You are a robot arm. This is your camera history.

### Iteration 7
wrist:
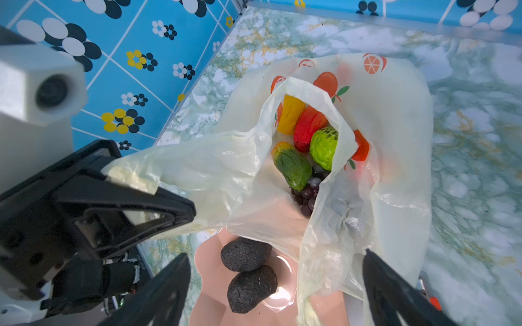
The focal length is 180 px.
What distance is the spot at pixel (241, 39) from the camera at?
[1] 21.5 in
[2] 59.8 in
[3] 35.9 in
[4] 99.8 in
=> 1
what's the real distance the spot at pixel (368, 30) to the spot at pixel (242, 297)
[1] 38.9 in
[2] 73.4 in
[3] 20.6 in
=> 3
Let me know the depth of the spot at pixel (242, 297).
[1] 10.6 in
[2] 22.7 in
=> 1
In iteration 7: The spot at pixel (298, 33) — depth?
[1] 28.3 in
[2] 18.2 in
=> 2

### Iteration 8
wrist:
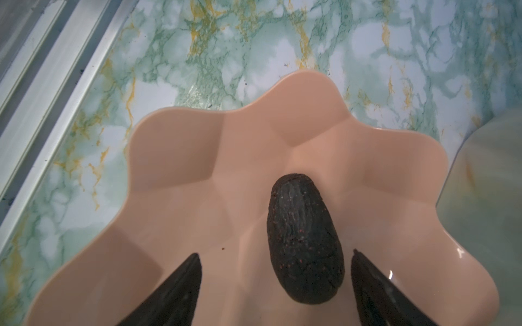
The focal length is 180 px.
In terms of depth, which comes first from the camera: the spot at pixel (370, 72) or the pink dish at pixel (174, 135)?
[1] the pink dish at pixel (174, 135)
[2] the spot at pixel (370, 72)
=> 1
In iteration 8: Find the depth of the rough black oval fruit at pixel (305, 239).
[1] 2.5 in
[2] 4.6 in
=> 2
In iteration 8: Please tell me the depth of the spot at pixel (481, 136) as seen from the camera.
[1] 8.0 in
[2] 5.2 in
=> 1
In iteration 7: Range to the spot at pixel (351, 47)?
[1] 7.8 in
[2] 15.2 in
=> 2
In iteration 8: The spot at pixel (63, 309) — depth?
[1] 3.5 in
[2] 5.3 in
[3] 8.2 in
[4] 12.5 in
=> 1
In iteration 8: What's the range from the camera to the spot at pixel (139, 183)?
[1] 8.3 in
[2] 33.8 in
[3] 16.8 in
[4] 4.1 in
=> 4
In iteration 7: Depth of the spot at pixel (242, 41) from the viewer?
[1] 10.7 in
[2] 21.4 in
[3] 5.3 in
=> 2
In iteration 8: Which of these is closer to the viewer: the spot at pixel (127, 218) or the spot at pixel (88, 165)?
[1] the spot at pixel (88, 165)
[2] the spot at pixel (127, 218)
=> 2
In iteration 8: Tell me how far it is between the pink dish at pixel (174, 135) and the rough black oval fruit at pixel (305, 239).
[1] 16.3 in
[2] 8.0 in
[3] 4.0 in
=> 3
